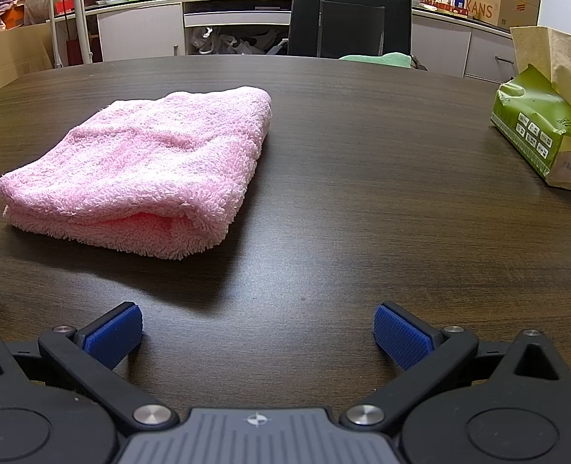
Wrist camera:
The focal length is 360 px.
Could you work out the distance between pixel (x=173, y=112) and the green tissue pack @ (x=557, y=132)? Answer in a sentence.
=> Going straight from pixel (x=173, y=112) to the green tissue pack @ (x=557, y=132) covers 33.2 centimeters.
How much distance lies between pixel (x=372, y=0) and pixel (x=492, y=428), point to point? Answer in a sentence.
=> The estimated distance from pixel (x=492, y=428) to pixel (x=372, y=0) is 137.4 centimeters.
Where along the depth axis is pixel (x=173, y=112), counting from the camera? Answer in a sentence.
=> The depth of pixel (x=173, y=112) is 26.6 centimeters.
Compute the depth of pixel (x=242, y=322) in camera coordinates. Answer in a sentence.
=> Along the camera's viewing axis, pixel (x=242, y=322) is 15.4 centimeters out.
Need the farther of pixel (x=227, y=277) and the green tissue pack @ (x=557, y=132) from the camera. Answer in a sentence.
=> Between pixel (x=227, y=277) and the green tissue pack @ (x=557, y=132), the object deeper in the scene is the green tissue pack @ (x=557, y=132).
Depth to pixel (x=540, y=107), please. Answer in a sentence.
=> Seen from the camera, pixel (x=540, y=107) lies at a depth of 27.9 centimeters.
In this picture, how far from the camera is pixel (x=492, y=428)? Answer in a sentence.
=> Pixel (x=492, y=428) has a depth from the camera of 4.8 centimeters.
How far back from the lens is pixel (x=273, y=241)? Answer in a sentence.
=> From the lens, pixel (x=273, y=241) is about 19.5 centimeters away.
